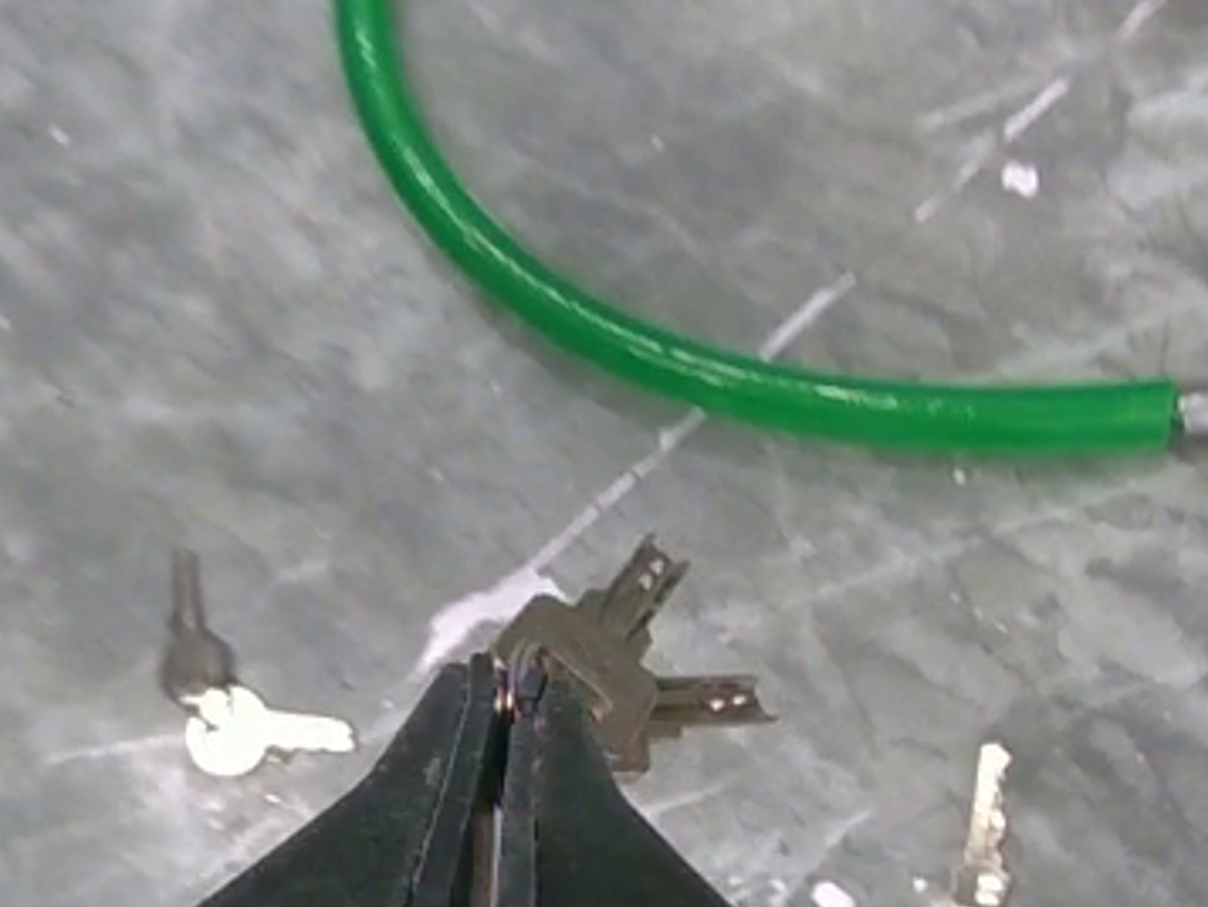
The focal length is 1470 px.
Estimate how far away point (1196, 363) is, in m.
0.273
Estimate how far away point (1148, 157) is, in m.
0.283
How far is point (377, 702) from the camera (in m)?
0.290
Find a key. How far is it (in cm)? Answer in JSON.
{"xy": [194, 658], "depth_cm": 29.8}
